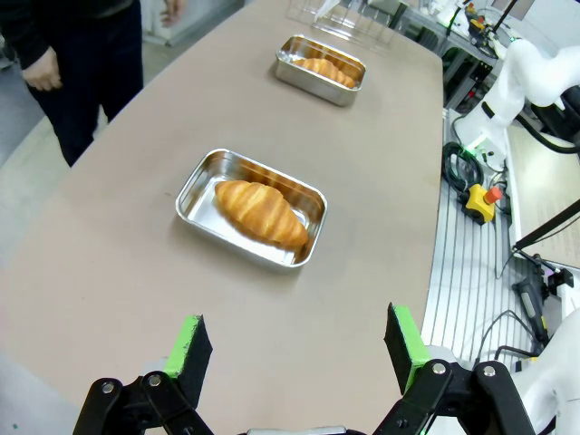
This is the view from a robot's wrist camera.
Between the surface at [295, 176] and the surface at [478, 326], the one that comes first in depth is the surface at [295, 176].
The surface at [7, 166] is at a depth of 127 centimetres.
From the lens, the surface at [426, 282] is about 50 centimetres away.
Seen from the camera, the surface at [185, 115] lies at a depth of 53 centimetres.
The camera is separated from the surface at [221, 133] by 53 centimetres.
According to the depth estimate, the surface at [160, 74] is 57 centimetres from the camera.
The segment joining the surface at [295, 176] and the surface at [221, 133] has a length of 15 centimetres.
